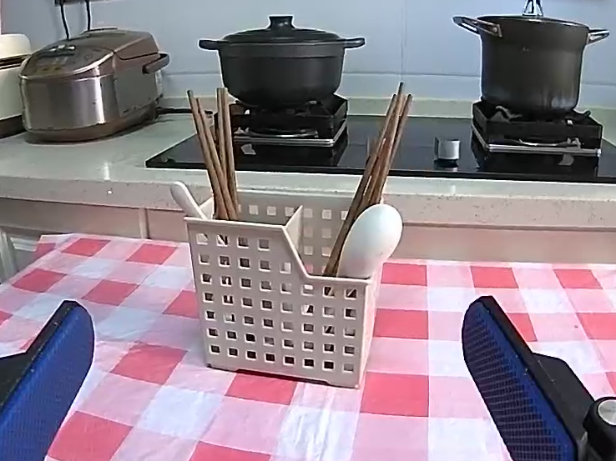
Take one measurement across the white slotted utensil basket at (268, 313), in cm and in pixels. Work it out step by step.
Real span ≈ 14.8 cm
Edge pixels: (195, 284), (376, 292)
Apparent span = √((376 - 195)² + (292 - 284)²) = 181 px
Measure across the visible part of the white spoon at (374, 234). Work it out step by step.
Real span ≈ 6.1 cm
Edge pixels: (355, 278), (388, 204)
Apparent span = √((388 - 355)² + (278 - 204)²) = 81 px
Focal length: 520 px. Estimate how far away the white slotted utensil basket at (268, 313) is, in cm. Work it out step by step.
Distance from the camera = focal length · real span / apparent span = 520 · 14.8 / 181 = 42.5 cm
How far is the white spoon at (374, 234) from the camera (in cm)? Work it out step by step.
Distance from the camera = focal length · real span / apparent span = 520 · 6.1 / 81 = 39.2 cm
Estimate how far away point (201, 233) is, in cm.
40.2
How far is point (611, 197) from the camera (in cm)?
56.1
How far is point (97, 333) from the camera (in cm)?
49.2
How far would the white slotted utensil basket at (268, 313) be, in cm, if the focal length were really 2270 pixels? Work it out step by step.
Distance from the camera = focal length · real span / apparent span = 2270 · 14.8 / 181 = 185.6 cm
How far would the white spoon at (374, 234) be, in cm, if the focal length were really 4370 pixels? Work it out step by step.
Distance from the camera = focal length · real span / apparent span = 4370 · 6.1 / 81 = 329.1 cm
